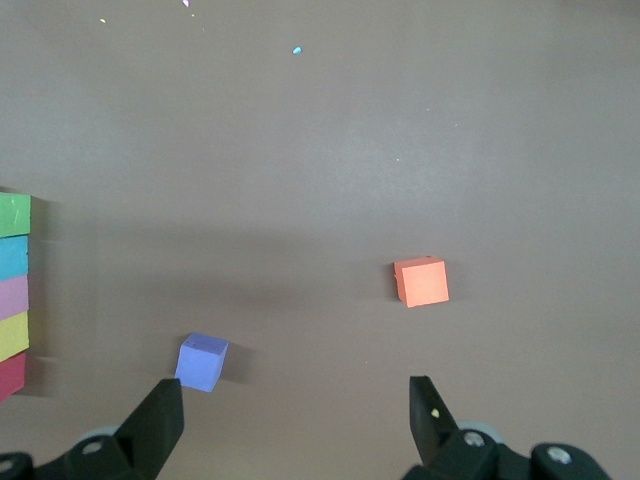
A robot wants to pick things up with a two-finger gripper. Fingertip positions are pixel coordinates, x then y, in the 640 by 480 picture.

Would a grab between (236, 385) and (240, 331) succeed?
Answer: No

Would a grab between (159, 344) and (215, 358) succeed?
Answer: No

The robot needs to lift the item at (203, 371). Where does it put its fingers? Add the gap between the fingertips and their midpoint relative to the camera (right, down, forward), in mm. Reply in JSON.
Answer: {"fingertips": [[180, 340], [222, 380]], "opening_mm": 90, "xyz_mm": [-187, 185, 598]}

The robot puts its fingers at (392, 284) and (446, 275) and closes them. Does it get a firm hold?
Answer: Yes

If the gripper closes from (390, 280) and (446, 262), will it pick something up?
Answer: Yes

